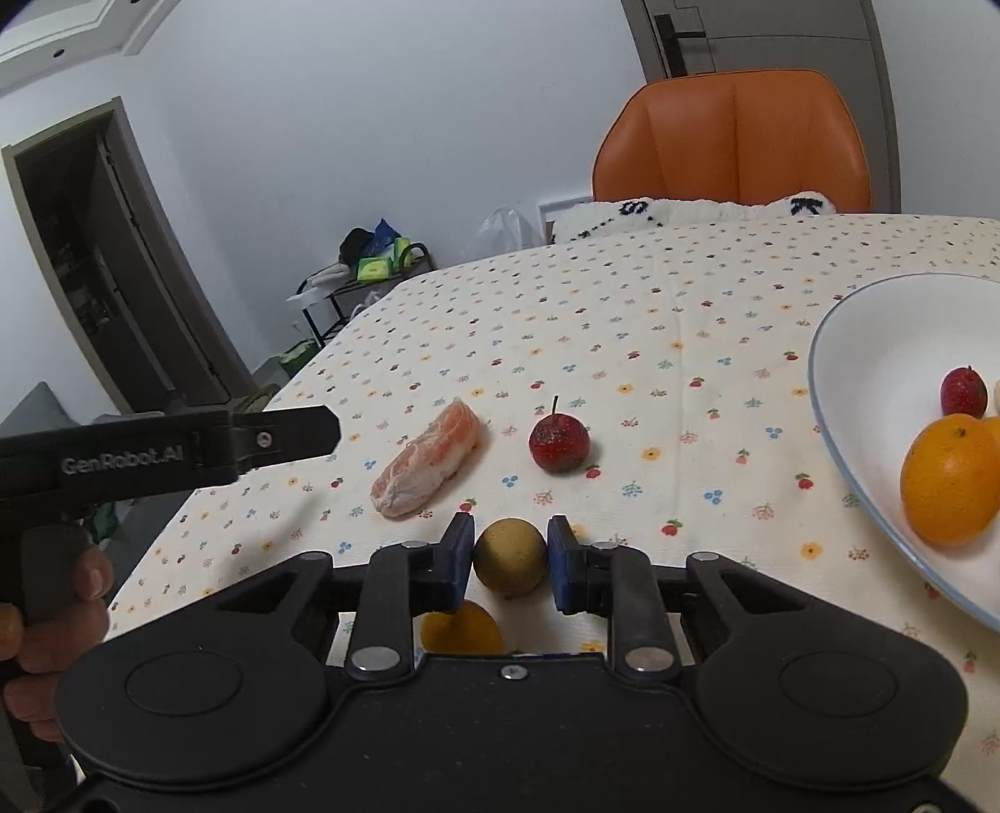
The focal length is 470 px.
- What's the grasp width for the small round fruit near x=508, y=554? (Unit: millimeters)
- 24mm
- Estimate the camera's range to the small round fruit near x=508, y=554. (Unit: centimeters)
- 13.4cm
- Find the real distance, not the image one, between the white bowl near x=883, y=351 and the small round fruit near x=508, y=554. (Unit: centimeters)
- 18.4cm
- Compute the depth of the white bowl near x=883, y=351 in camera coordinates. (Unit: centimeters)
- 16.1cm
